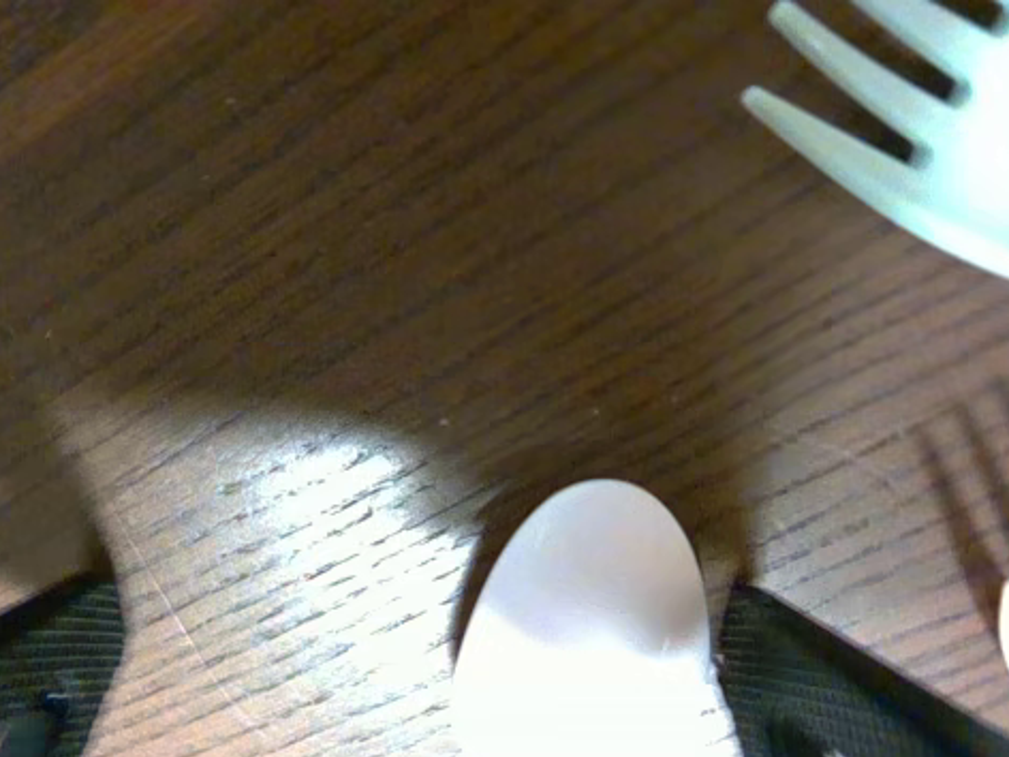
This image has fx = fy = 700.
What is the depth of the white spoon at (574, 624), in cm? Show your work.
Physical size ≈ 3.3 cm
Edges: (468, 626), (705, 623)
Size in pixels = √((705 - 468)² + (626 - 623)²) = 237 px
Distance = focal length × physical size / size in pixels = 700 × 3.3 / 237 = 9.7 cm
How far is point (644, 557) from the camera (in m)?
0.09
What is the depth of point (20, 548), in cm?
9.3
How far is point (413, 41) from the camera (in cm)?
6.7
